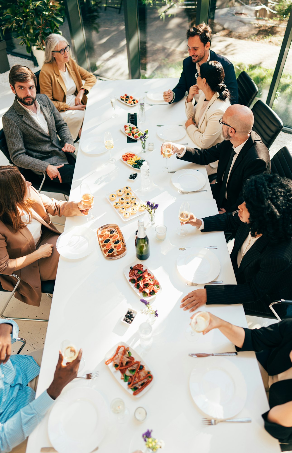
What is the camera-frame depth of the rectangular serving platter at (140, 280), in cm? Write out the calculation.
Opposite edges: (128, 265), (154, 298)
True size across the view ≈ 25.6 cm
Size in the image = √((154 − 128)² + (298 − 265)²) = 42 px
Focal length ≈ 300 px
Depth = focal length × true size ÷ size in the image = 300 × 25.6 ÷ 42 = 182.9 cm
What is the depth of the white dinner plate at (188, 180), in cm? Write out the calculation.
Opposite edges: (171, 180), (205, 180)
True size across the view ≈ 28.5 cm
Size in the image = 205 − 171 = 34 px
Depth = focal length × true size ÷ size in the image = 300 × 28.5 ÷ 34 = 251.5 cm
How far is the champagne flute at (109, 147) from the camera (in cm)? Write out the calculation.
Opposite edges: (107, 131), (111, 163)
True size across the view ≈ 28.2 cm
Size in the image = √((111 − 107)² + (163 − 131)²) = 32 px
Depth = focal length × true size ÷ size in the image = 300 × 28.2 ÷ 32 = 264.4 cm
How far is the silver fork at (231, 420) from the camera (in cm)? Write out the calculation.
Opposite edges: (202, 421), (251, 421)
True size across the view ≈ 21.6 cm
Size in the image = 251 − 202 = 49 px
Depth = focal length × true size ÷ size in the image = 300 × 21.6 ÷ 49 = 132.2 cm
